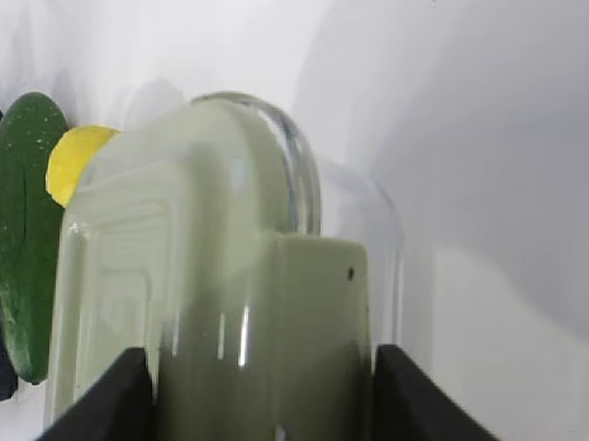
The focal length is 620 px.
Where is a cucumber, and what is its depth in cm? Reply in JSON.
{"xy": [32, 126], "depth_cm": 38.1}
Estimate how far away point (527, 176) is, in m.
0.171
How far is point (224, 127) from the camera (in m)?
0.119
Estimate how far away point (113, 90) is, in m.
0.372
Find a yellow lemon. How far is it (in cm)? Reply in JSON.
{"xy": [80, 142], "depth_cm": 29.7}
